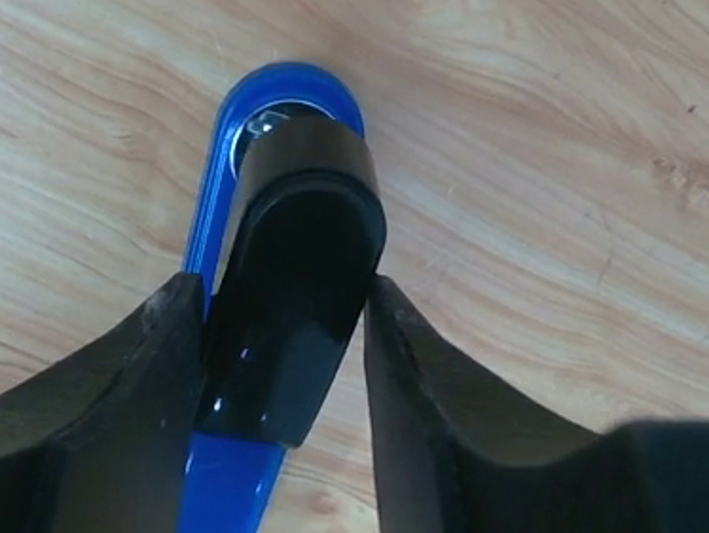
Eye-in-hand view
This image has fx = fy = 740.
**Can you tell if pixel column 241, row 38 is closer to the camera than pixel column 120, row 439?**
No

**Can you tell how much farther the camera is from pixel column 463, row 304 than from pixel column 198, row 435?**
Around 5.8 centimeters

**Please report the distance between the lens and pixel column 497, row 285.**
Around 21.4 centimeters

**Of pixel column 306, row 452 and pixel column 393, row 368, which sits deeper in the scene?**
Pixel column 306, row 452

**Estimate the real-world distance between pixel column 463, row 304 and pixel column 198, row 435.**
Around 8.9 centimeters

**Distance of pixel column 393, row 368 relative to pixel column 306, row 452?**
Around 13.2 centimeters

